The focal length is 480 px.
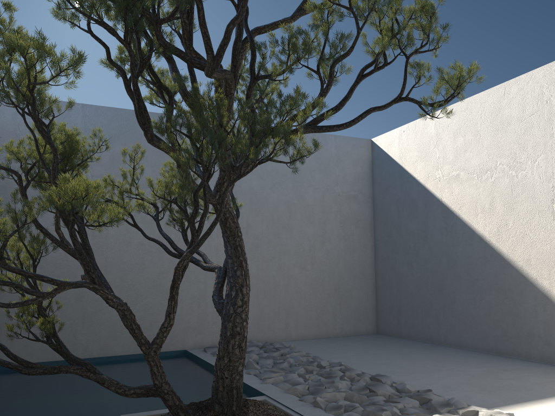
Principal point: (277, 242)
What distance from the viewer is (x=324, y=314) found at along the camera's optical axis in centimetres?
635

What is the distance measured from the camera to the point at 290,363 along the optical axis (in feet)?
15.0

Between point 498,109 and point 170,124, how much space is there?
13.2ft

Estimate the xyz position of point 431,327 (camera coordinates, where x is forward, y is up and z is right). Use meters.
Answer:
(5.73, -1.02, 1.84)

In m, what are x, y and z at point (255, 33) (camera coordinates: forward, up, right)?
(2.53, 1.11, -0.12)

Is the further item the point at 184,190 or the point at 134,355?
the point at 134,355

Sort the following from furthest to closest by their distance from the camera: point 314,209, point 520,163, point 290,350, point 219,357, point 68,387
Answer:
1. point 314,209
2. point 290,350
3. point 520,163
4. point 68,387
5. point 219,357

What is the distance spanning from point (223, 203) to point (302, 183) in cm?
424

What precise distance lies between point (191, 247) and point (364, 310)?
4.71 metres

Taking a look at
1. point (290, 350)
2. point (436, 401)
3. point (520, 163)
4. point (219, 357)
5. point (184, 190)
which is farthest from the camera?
point (290, 350)

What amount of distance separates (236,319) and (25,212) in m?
1.22

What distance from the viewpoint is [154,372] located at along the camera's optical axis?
2493mm

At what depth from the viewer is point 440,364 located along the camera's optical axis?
442 cm

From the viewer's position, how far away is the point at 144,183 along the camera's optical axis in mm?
5461

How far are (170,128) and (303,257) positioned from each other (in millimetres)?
4252

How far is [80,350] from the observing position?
507cm

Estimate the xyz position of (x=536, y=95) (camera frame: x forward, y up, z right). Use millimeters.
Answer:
(4518, 1393, 2439)

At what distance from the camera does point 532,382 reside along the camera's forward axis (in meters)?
3.70

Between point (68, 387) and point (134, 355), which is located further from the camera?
point (134, 355)

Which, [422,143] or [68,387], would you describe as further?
[422,143]

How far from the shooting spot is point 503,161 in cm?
484

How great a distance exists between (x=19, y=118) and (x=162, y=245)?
9.60ft

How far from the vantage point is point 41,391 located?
3870 millimetres
